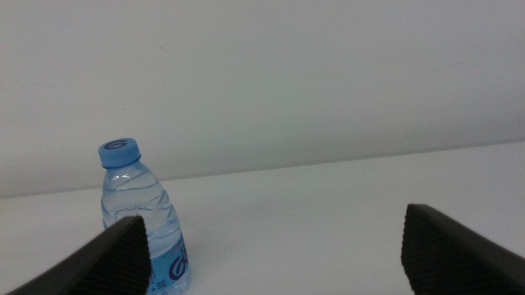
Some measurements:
Of two statements, 'the bottle seen at (134, 192) is left of the centre' and 'the bottle seen at (134, 192) is right of the centre', which is false, the second or the first?
a: the first
b: the second
Answer:
b
Right or left: which direction should I push the bottle seen at (134, 192) to close its gap with the photo's centre line?
a: right
b: left
Answer:
a
